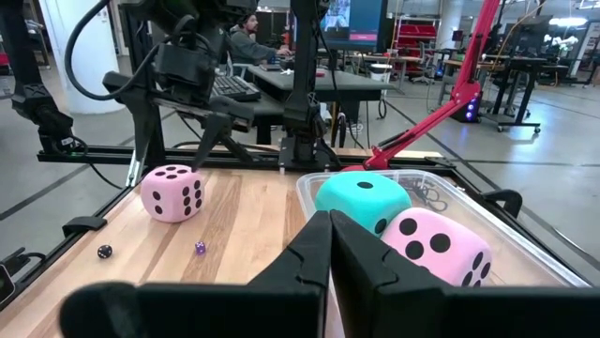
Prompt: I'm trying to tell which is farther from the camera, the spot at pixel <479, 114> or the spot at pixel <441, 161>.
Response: the spot at pixel <479, 114>

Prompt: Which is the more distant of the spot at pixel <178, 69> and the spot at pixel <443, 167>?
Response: the spot at pixel <443, 167>

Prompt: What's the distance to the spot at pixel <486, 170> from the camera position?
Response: 295.7 cm

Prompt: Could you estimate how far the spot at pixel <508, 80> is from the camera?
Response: 408.8 cm

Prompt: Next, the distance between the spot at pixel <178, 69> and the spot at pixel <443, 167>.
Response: 65.7 cm

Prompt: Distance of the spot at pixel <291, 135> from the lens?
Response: 76.6 cm

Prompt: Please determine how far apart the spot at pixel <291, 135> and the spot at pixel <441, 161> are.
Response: 39.8 cm

